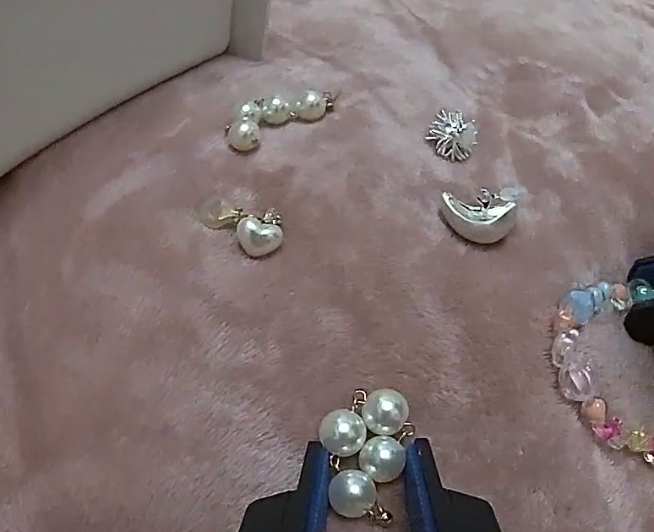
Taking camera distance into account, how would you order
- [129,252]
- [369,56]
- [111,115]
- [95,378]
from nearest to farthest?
[95,378]
[129,252]
[111,115]
[369,56]

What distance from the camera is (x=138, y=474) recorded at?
104 millimetres

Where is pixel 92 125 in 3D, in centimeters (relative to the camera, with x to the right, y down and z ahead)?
(-9.2, -5.7, 18.5)

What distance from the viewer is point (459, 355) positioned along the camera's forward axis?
5.37 inches

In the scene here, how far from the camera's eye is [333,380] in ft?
0.417

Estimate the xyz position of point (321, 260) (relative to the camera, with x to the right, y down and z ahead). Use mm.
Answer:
(-2, -2, 151)

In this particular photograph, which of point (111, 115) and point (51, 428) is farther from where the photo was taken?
point (111, 115)

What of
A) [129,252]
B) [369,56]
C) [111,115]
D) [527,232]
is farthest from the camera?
[369,56]

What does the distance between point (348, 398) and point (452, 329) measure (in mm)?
38

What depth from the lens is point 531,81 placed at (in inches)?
9.13

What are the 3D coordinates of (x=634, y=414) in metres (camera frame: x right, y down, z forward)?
(0.090, 0.041, 0.129)

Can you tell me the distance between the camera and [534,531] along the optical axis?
10.6cm

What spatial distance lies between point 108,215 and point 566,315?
0.479 ft

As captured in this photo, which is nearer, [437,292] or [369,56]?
[437,292]

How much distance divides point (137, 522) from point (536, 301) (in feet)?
0.418

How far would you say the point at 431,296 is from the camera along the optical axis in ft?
0.486

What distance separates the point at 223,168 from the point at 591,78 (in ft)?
0.649

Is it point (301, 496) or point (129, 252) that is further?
point (129, 252)

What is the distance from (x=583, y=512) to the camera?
0.110 meters

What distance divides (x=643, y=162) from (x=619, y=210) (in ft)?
0.136

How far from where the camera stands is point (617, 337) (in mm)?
146

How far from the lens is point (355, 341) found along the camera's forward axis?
0.135m

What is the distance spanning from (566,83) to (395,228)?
148 mm
